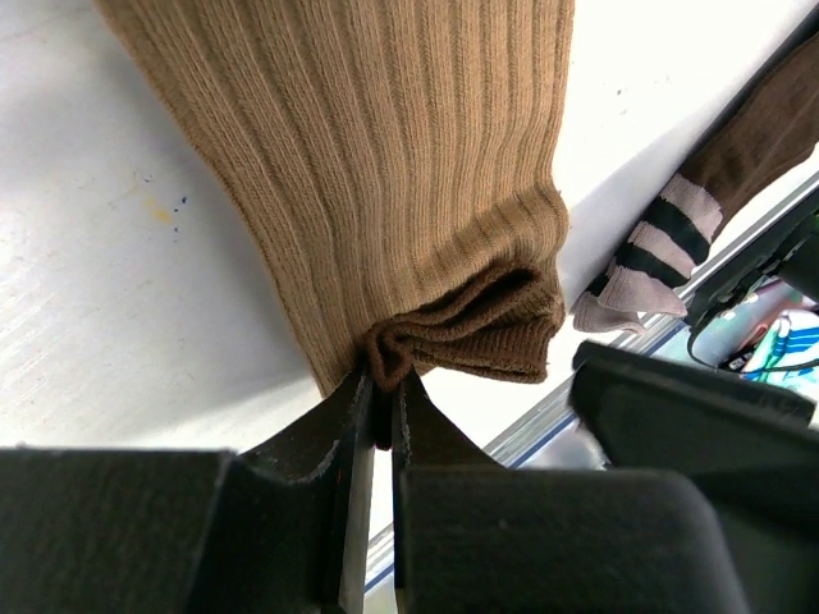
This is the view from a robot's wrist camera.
distance from fingertips to the brown sock near 376,134 (meters):
0.08
